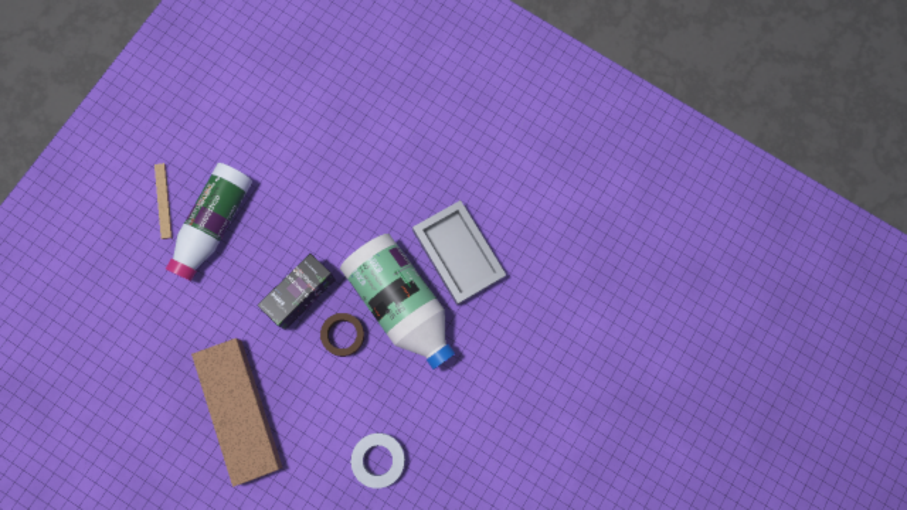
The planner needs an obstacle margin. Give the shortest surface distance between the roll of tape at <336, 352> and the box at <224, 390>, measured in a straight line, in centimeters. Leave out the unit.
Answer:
8.3
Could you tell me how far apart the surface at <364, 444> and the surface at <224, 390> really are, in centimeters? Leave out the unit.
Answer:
15.9
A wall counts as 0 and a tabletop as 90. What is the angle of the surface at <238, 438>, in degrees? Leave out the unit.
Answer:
90
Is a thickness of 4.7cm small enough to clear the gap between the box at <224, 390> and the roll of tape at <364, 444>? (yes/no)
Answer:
Yes.
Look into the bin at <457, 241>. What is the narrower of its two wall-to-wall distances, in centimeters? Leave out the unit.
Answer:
4.7
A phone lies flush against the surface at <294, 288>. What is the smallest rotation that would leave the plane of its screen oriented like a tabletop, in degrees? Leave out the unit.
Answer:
0
